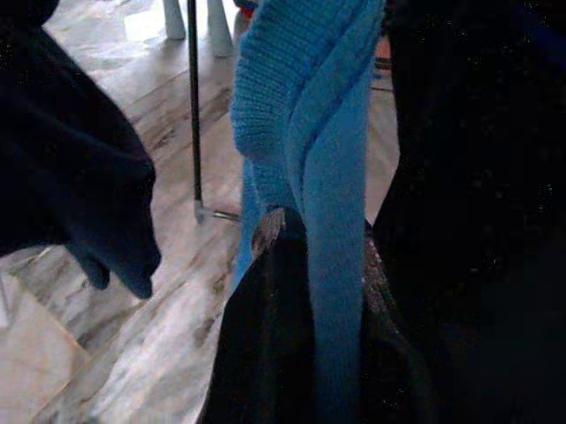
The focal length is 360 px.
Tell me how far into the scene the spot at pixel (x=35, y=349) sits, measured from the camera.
77.1 cm
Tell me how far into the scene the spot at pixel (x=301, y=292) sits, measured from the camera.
6.1 cm
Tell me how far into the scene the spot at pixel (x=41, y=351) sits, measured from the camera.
76.9 cm
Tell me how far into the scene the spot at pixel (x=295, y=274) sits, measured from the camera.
6.4 cm
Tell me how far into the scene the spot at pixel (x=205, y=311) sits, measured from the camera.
81.6 cm
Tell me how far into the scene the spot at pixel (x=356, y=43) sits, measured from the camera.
5.7 cm
